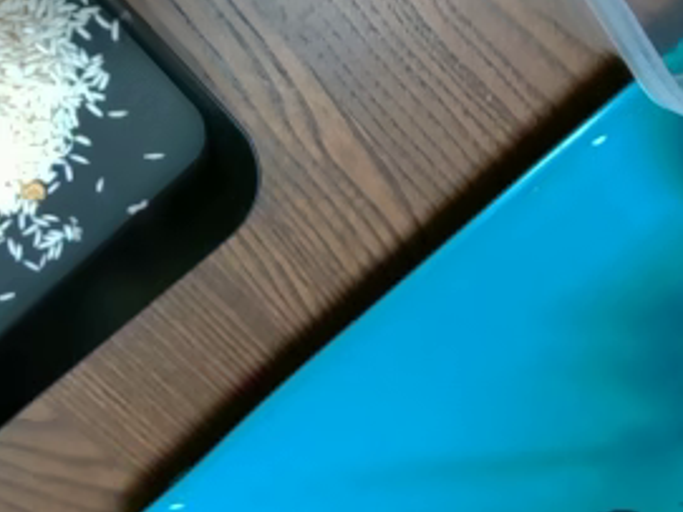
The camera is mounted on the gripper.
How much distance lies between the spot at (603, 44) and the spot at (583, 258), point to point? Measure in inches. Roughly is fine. Estimated: 3 in.
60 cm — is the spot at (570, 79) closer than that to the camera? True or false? True.
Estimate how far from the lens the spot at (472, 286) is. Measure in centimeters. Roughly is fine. 34 cm, roughly.
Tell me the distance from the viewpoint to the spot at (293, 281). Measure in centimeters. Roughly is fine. Roughly 32 cm from the viewpoint.
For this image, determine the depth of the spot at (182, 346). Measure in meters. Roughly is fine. The camera is 0.32 m from the spot at (182, 346).
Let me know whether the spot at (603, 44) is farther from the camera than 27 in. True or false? False.
